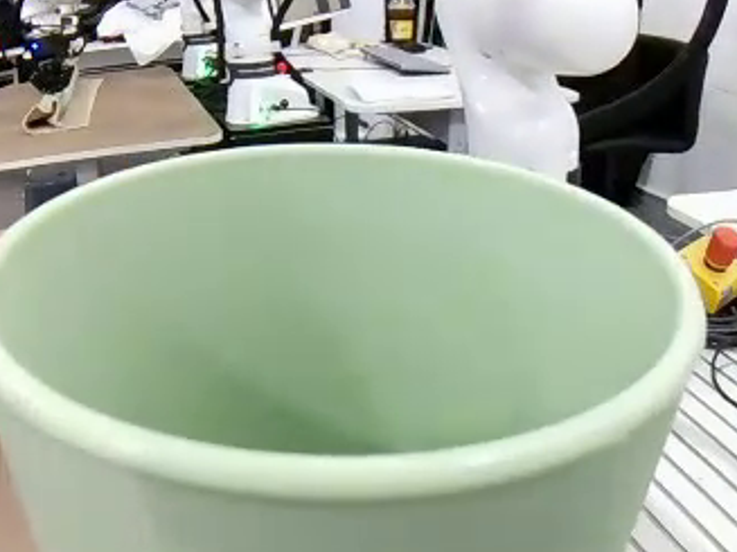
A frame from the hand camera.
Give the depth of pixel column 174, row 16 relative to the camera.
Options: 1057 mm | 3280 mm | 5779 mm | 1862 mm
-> 3280 mm
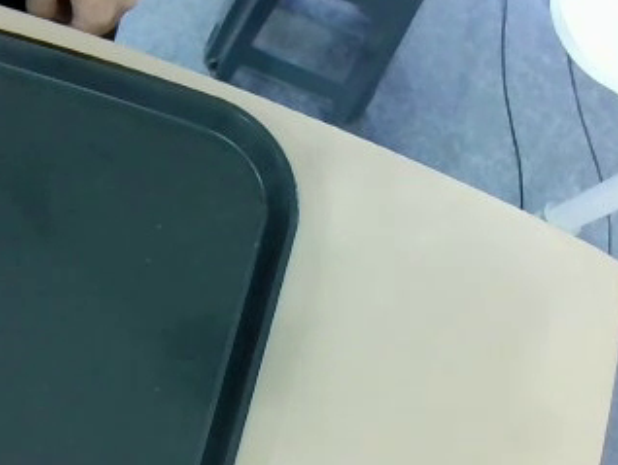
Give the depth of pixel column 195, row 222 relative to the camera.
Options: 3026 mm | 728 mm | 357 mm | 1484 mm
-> 357 mm
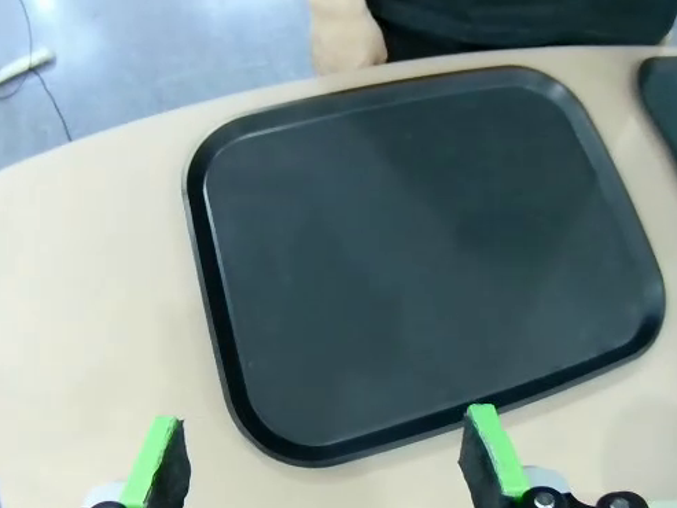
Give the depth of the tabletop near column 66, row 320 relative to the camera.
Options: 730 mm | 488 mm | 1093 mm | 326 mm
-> 326 mm
